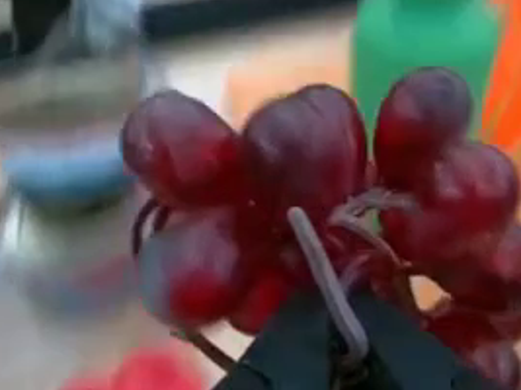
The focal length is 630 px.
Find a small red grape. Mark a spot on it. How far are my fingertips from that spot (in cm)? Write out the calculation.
Where the fingertips would meet: at (330, 310), depth ≈ 10.9 cm
Small red grape: at (178, 141), depth ≈ 11.9 cm
Forward = object depth − fingertip depth = 11.9 − 10.9 = 1.0 cm
Right of the fingertips ≈ -2.8 cm
Down from the fingertips ≈ -3.0 cm
Total distance = √(forward² + right² + down²) = √(1.0² + (-2.8)² + (-3.0)²) = 4.2 cm
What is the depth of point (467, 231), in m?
0.115
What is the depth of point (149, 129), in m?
0.121
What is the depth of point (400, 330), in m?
0.085
